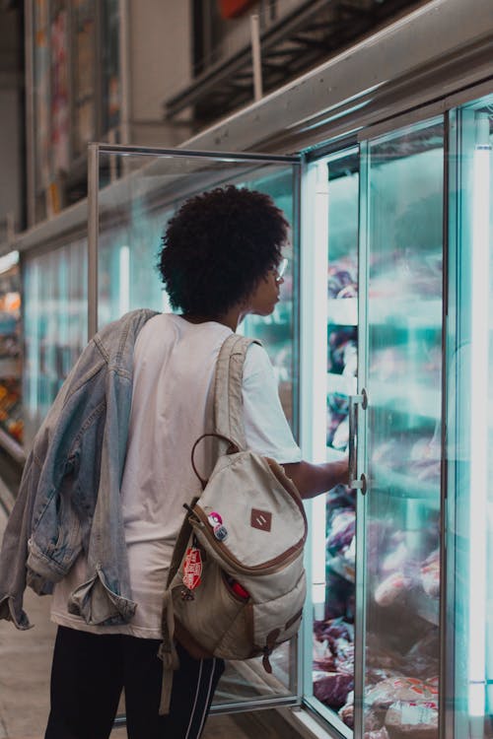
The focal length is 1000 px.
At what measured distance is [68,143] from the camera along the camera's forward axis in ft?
37.0

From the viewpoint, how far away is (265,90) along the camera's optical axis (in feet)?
29.2

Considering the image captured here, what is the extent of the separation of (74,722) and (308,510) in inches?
51.2

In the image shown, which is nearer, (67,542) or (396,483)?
(67,542)

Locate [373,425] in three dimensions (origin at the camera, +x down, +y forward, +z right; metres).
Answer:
(0.15, 2.71, 0.34)

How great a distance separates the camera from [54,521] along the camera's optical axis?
202cm

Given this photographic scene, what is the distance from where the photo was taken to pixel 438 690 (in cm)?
237

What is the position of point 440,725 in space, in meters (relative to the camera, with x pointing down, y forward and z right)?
(0.82, 2.30, 0.45)

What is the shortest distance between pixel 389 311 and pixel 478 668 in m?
0.94

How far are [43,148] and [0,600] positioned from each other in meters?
10.9

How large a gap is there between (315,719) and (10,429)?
7615mm

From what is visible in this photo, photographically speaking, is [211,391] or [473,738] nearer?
[211,391]

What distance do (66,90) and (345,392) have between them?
8.80 m

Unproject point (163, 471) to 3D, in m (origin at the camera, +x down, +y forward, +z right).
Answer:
(0.20, 1.93, -0.16)

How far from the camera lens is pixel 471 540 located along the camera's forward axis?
2.26 meters

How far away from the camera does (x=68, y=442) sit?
2002mm

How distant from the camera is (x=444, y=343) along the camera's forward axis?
2227mm

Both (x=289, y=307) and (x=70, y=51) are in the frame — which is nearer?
(x=289, y=307)

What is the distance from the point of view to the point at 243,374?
190cm

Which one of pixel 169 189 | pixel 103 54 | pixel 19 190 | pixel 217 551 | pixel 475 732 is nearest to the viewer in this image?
pixel 217 551

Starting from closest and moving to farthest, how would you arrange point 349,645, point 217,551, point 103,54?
point 217,551 < point 349,645 < point 103,54

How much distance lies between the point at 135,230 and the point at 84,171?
800 centimetres

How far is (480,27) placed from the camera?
1.98 m
